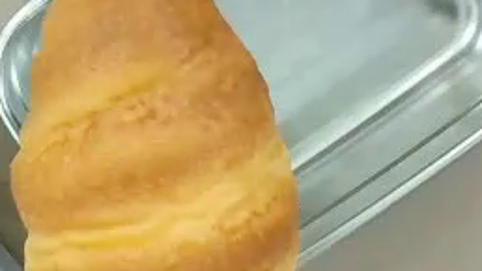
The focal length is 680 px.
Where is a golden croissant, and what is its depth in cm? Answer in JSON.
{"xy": [152, 223], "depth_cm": 9.8}
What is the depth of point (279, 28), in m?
0.266
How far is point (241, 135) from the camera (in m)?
0.102
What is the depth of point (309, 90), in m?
0.272
